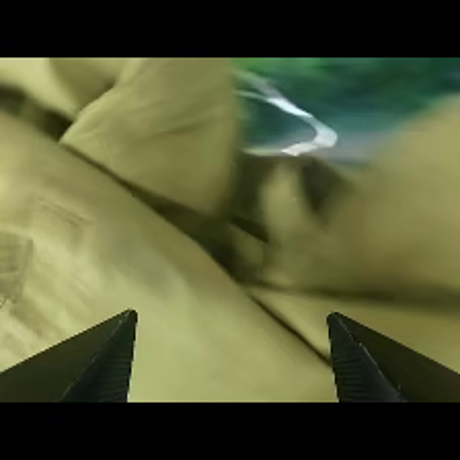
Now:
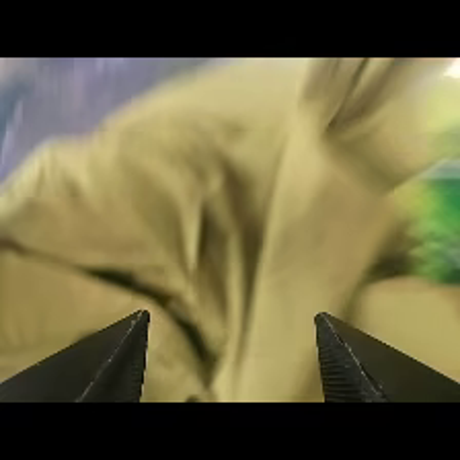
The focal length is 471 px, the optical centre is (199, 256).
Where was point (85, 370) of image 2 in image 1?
on the gripper
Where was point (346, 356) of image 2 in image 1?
on the gripper
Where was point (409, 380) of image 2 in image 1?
on the gripper
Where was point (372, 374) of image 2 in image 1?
on the gripper
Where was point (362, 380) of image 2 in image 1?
on the gripper
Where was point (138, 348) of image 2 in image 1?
on the gripper
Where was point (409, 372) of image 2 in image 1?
on the gripper
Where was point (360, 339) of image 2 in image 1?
on the gripper
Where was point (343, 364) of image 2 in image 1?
on the gripper
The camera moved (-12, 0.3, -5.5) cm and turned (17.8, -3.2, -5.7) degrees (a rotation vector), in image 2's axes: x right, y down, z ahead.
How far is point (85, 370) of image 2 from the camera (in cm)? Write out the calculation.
In image 1: it moves with the camera, so can't triangulate
Estimated depth: about 11.4 cm
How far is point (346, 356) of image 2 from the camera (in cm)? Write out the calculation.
In image 1: it moves with the camera, so can't triangulate
Estimated depth: about 13.4 cm
